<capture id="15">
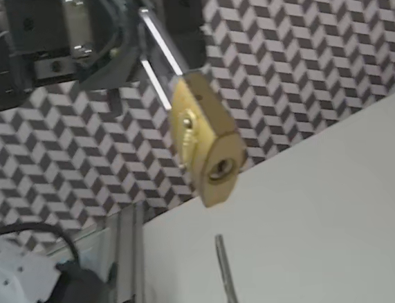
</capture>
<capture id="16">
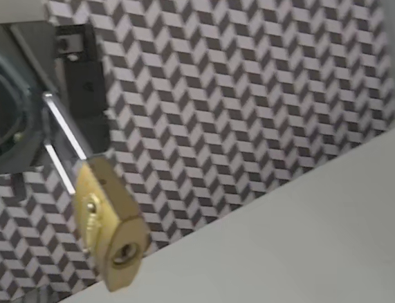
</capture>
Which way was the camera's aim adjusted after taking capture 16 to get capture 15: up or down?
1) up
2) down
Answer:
2) down
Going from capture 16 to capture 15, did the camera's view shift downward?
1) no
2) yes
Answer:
2) yes
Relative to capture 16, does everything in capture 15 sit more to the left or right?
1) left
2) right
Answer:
2) right
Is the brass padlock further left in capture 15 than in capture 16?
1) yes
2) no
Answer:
2) no
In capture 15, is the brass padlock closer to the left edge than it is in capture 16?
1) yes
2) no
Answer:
2) no
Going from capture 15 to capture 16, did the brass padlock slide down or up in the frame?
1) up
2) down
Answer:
2) down
